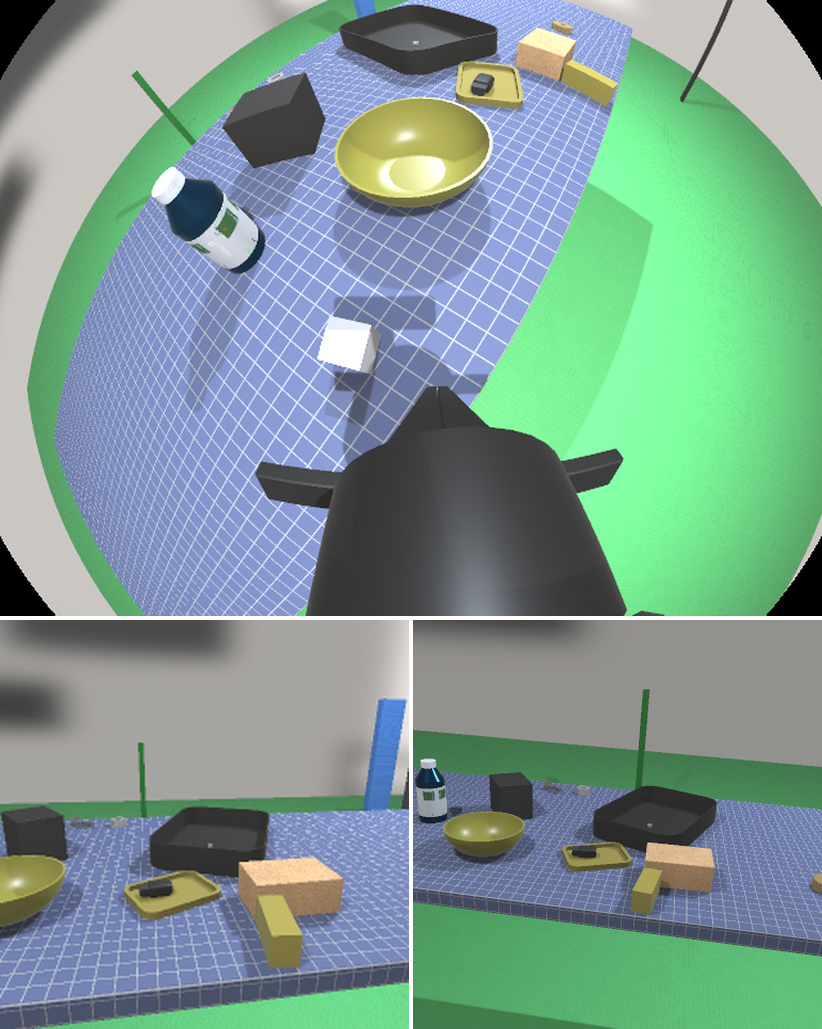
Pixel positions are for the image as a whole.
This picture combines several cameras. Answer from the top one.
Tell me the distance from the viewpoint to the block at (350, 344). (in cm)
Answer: Depth: 20.5 centimeters.
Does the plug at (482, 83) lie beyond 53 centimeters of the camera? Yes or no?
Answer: no
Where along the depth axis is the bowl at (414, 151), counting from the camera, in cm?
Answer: Close to 29.1 centimeters.
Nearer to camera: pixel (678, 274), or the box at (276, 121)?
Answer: The closer one is the box at (276, 121).
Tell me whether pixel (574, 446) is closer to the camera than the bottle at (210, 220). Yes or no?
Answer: no
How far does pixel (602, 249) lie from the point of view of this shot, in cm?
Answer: I'd estimate 107.5 centimeters.
